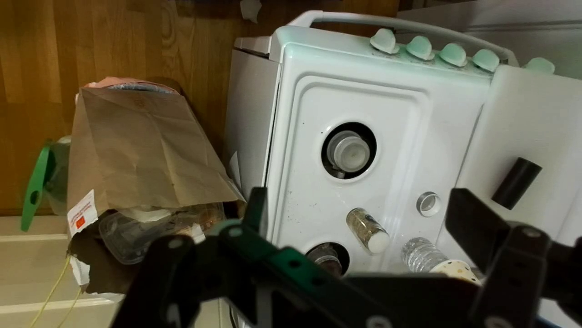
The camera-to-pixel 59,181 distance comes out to 77.6 cm.
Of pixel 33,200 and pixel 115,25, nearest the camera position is pixel 33,200.
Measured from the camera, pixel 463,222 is 14.4 cm away.
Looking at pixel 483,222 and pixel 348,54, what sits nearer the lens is pixel 483,222.
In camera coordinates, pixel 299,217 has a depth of 58.6 cm.
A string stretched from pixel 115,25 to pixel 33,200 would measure 67.9 cm.
